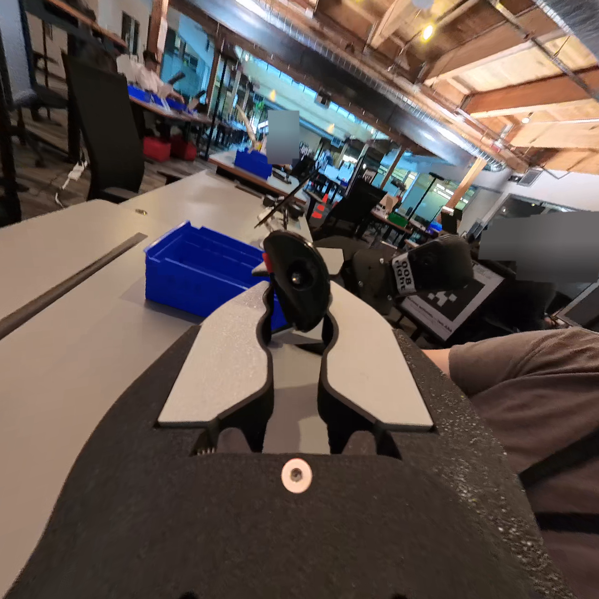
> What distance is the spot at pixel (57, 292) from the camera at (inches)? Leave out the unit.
15.8
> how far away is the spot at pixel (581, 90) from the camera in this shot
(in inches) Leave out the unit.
131.9
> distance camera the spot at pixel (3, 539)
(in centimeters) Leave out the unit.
19.6
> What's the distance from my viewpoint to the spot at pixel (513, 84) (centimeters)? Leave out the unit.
431.6
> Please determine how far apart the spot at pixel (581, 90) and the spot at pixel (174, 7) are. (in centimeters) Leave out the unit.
705.4
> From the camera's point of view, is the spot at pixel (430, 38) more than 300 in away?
No.
